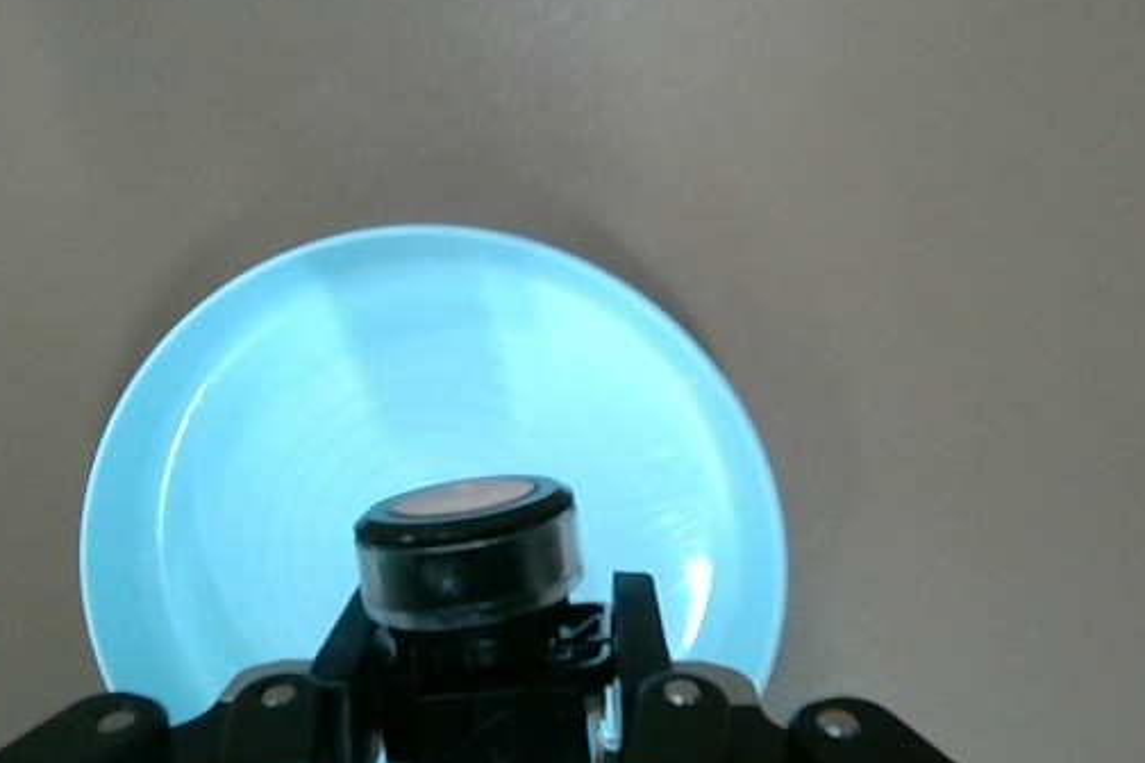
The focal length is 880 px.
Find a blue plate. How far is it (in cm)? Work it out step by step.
Position in the image: (382, 362)
Edge pixels: (90, 486), (759, 444)
Span in the image = sqrt((759 - 90)**2 + (486 - 444)**2) = 670 px
Physical span ~ 17.5 cm
Distance from the camera = focal length * physical span / span in the image = 880 * 17.5 / 670 = 23.0 cm
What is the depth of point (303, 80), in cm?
23.4
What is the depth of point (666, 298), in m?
0.241
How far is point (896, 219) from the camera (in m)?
0.238
